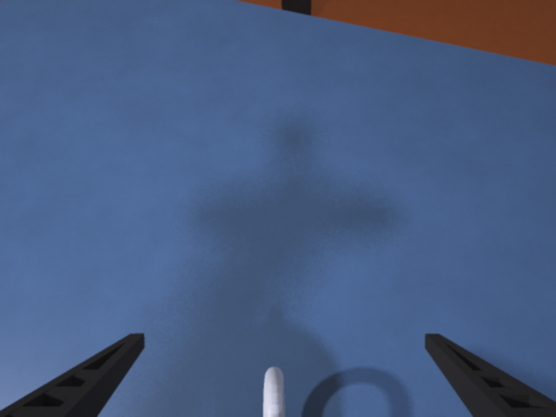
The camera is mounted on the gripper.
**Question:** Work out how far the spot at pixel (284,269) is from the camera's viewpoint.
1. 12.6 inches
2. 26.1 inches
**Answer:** 1

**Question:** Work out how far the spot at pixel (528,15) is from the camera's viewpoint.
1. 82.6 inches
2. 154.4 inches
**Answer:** 1

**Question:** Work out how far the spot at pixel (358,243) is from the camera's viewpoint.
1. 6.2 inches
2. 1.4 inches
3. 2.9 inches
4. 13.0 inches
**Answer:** 4

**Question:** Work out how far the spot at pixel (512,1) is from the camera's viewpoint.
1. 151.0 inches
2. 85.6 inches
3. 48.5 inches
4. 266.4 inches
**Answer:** 2

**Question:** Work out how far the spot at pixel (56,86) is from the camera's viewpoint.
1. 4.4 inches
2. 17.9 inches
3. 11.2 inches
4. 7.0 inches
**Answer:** 2

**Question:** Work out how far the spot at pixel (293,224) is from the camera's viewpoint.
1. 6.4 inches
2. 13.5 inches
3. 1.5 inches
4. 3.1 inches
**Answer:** 2

